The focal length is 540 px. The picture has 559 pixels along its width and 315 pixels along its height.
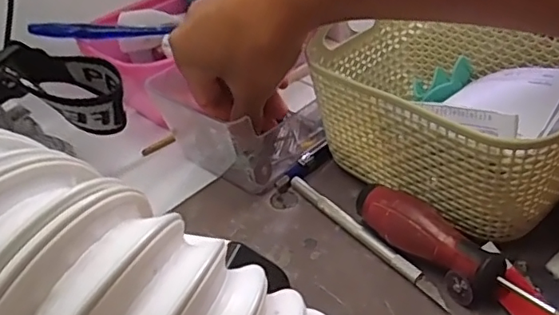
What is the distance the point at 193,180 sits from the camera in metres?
0.390

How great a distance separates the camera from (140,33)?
0.457 m

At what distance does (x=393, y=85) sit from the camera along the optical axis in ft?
1.312

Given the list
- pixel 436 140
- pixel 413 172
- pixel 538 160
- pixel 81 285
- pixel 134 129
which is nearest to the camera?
pixel 81 285

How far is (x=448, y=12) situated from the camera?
0.924ft

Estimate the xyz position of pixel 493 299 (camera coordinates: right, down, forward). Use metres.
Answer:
(0.110, 0.073, 0.257)

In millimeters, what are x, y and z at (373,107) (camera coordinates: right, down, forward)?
(51, -27, 289)

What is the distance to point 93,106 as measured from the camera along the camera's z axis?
1.199 feet

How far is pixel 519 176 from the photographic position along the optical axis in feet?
0.802

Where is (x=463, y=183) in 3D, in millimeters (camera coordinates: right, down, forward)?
(95, 13, 265)

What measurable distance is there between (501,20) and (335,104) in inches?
4.02

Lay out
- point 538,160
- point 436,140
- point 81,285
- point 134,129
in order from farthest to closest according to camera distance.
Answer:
1. point 134,129
2. point 436,140
3. point 538,160
4. point 81,285

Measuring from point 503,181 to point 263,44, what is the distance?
0.147m

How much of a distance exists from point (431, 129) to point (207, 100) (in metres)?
0.166

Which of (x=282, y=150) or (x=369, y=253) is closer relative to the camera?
(x=369, y=253)

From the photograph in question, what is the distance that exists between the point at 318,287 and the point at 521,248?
116 mm

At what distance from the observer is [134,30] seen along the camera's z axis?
0.454m

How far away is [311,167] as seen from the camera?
0.366 meters

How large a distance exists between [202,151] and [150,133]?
68 mm

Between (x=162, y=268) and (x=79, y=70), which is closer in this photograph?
(x=162, y=268)

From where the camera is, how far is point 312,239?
1.056 feet

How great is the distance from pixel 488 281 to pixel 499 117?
0.081m
